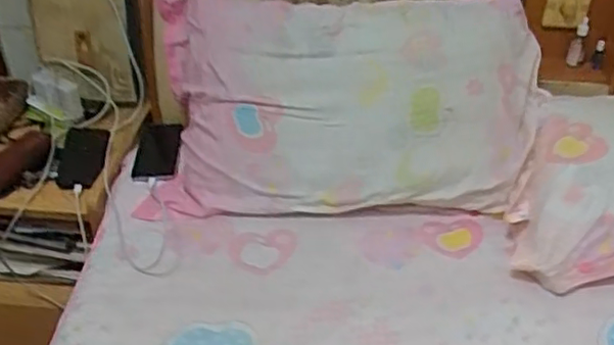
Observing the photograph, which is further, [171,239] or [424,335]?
[171,239]

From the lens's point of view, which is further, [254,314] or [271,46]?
[271,46]

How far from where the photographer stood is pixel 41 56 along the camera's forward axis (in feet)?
4.47

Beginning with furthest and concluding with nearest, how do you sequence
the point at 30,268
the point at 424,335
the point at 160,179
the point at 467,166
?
the point at 30,268, the point at 160,179, the point at 467,166, the point at 424,335

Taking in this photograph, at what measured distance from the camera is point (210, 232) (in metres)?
1.06

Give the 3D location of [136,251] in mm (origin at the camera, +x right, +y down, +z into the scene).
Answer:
(-266, 124, 1024)

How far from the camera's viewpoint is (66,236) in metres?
1.21

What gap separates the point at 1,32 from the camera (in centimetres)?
144.9

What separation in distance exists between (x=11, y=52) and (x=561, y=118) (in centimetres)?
115.2

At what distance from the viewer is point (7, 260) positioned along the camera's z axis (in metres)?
1.30

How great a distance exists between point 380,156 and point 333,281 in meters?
0.23

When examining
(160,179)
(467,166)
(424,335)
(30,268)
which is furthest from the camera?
(30,268)

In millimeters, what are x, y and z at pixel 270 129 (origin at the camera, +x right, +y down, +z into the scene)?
(-61, -72, 1081)

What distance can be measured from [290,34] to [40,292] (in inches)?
28.11

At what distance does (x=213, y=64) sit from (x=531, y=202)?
1.943ft

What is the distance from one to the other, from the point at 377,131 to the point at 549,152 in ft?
0.96

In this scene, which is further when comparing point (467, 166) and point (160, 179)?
point (160, 179)

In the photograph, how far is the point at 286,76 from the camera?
42.76 inches

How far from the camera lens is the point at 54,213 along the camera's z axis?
46.10 inches

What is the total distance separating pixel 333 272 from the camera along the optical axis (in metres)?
1.00

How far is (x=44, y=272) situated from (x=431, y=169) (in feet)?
2.60

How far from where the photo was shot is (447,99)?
1.04m

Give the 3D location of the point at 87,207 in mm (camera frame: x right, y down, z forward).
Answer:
(-387, 63, 1166)
